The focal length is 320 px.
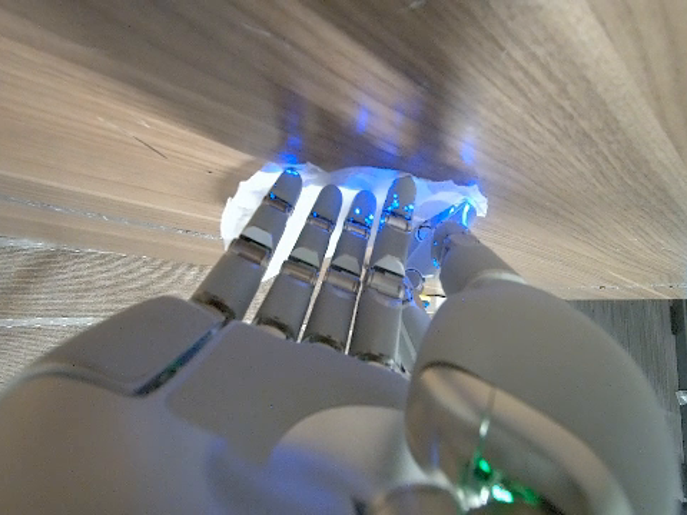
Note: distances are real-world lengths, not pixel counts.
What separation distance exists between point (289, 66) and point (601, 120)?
0.123 meters

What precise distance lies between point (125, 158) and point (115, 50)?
9.5cm

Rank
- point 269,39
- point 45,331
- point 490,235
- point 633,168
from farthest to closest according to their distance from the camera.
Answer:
1. point 45,331
2. point 490,235
3. point 633,168
4. point 269,39

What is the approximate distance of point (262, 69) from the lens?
0.117 metres

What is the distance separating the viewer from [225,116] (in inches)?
5.76

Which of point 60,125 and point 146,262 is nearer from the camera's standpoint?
point 60,125

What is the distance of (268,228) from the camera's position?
0.124 meters

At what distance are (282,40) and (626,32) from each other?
10.0 centimetres

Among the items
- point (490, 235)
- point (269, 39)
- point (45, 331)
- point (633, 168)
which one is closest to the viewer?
point (269, 39)

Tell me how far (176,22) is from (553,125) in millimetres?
143

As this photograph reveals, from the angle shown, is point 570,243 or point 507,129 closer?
point 507,129

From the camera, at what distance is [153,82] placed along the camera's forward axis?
5.07 inches

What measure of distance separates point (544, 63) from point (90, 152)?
229 mm

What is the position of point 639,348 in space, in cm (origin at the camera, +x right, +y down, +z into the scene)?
(149.5, 42.7, 158.4)

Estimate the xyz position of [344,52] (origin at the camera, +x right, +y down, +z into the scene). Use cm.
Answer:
(0.0, -6.2, 10.7)

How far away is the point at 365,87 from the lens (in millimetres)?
122

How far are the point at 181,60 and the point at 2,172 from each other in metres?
0.217

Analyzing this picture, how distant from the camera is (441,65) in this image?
0.356ft

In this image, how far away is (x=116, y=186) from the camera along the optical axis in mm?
243

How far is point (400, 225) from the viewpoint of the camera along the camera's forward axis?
13.2cm

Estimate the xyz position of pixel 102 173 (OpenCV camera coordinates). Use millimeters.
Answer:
(-163, -52, 221)

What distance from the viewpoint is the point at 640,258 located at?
328 millimetres
